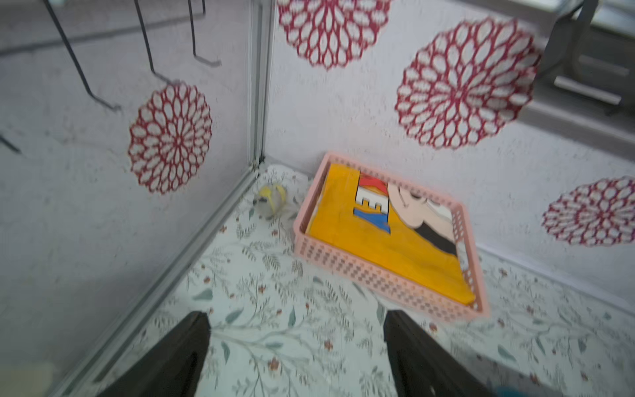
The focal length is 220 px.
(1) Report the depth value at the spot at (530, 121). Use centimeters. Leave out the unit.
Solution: 38.3
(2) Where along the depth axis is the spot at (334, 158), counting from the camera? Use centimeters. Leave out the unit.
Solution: 53.2
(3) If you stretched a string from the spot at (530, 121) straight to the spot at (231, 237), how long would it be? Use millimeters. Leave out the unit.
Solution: 574
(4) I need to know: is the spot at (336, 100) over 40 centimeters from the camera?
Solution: Yep.
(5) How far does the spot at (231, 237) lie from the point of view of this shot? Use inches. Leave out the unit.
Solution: 17.3
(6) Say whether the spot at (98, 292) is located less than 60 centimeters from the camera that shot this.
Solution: Yep.
